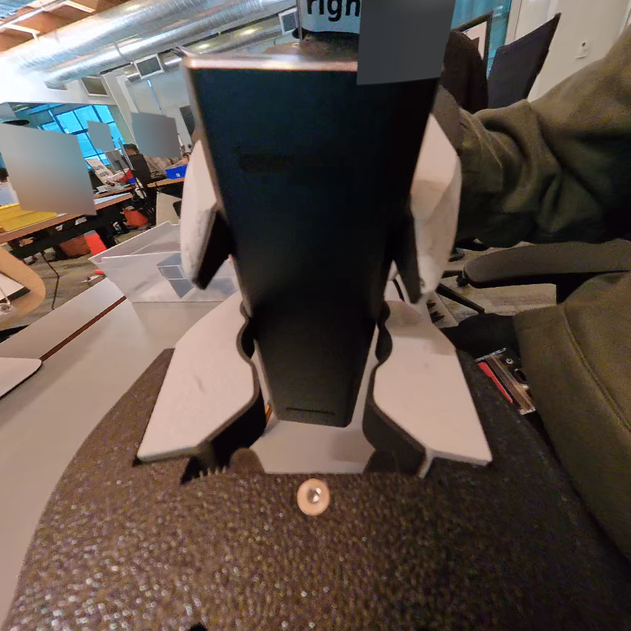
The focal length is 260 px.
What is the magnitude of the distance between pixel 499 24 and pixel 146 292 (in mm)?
5950

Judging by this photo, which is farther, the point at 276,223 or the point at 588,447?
the point at 588,447

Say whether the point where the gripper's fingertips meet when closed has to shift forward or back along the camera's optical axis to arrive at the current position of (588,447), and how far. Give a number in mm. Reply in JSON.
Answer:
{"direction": "forward", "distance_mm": 45}

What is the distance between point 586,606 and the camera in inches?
1.59

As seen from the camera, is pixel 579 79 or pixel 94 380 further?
pixel 94 380

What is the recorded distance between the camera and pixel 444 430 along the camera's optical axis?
64 mm

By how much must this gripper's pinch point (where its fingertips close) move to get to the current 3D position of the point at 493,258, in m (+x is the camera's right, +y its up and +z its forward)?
(0.292, 0.084, 0.291)

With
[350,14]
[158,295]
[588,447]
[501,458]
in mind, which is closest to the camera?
[501,458]

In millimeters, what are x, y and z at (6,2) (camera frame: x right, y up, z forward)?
(-3324, 3373, 2850)

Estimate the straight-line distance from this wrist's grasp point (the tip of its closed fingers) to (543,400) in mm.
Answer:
239

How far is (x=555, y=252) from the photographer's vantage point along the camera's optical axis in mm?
403

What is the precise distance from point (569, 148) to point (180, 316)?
0.54m

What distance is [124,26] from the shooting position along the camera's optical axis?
4451mm

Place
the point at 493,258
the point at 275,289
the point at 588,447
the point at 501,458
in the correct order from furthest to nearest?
1. the point at 493,258
2. the point at 588,447
3. the point at 275,289
4. the point at 501,458

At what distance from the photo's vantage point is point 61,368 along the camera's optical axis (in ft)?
1.28

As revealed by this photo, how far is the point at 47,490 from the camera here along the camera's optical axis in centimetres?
23.8

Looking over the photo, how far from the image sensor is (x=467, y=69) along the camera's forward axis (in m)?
0.87

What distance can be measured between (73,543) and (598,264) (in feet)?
1.81

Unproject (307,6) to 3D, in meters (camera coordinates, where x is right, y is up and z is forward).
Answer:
(-0.004, 0.148, 0.127)

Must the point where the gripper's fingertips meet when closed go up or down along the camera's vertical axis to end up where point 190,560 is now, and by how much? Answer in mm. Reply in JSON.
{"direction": "down", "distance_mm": 49}

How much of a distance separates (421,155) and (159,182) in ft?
12.10

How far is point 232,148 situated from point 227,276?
385 mm

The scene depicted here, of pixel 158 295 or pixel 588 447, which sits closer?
pixel 588 447

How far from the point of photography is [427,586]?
39 mm

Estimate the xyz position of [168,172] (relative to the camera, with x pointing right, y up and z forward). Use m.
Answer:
(-1.661, 1.620, 2.997)

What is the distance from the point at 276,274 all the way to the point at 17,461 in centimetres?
38.1

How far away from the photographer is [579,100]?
0.772ft
